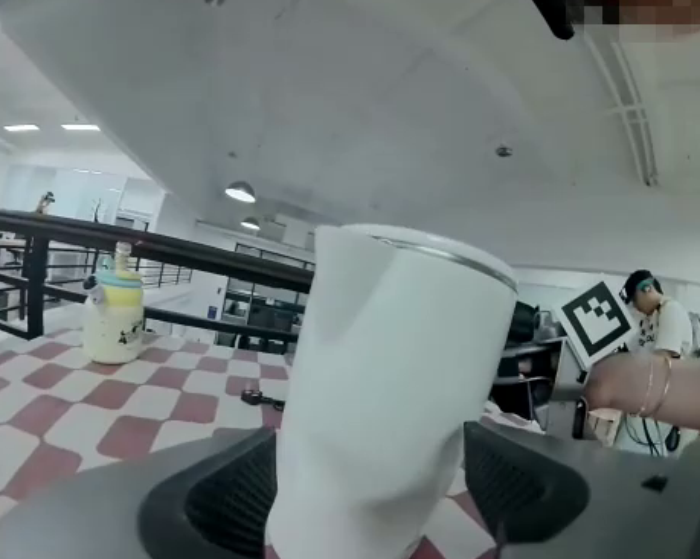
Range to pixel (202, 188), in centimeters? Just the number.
472.5
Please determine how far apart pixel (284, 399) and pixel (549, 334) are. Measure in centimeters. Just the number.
41.9
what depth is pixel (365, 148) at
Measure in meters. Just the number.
3.597
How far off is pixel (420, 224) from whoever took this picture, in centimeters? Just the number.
536.4
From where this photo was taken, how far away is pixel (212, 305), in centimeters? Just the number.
690.1
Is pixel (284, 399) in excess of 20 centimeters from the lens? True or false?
True
